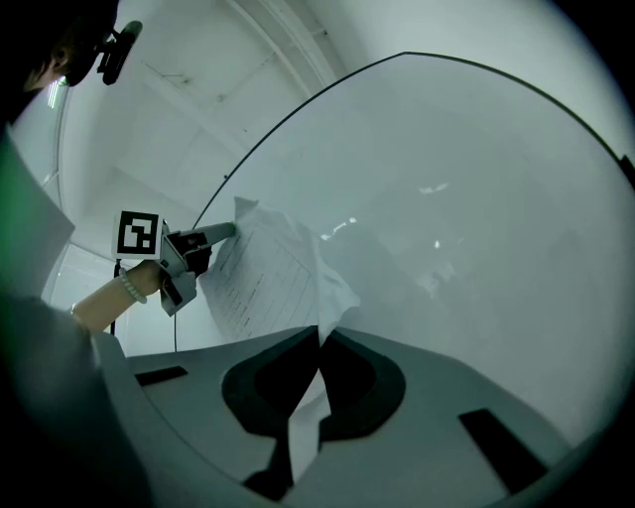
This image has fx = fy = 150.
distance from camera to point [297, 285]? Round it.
Around 6in.
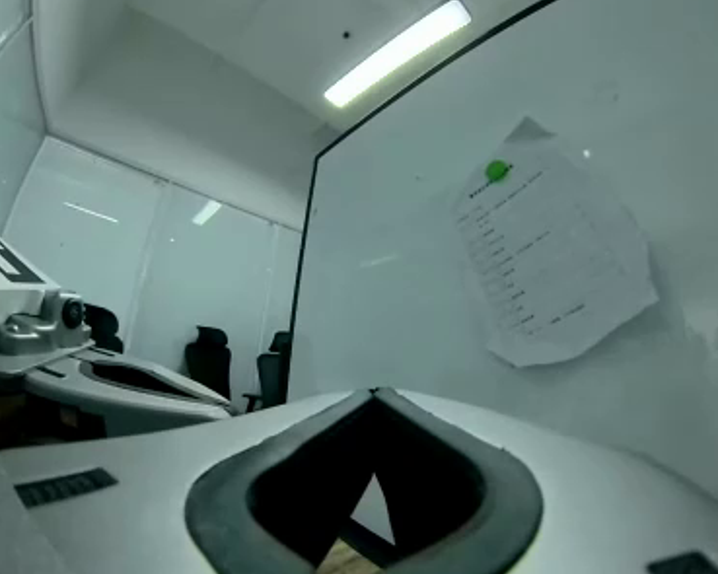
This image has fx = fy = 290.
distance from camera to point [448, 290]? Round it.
Around 16in.
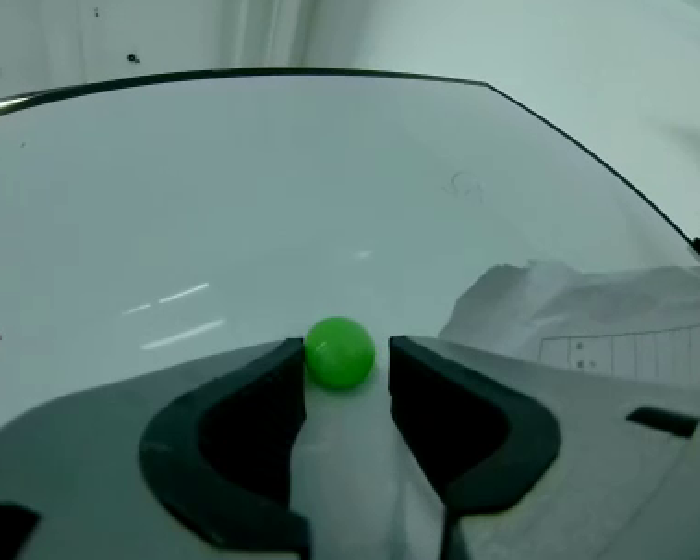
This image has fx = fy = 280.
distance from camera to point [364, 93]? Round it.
Around 12in.
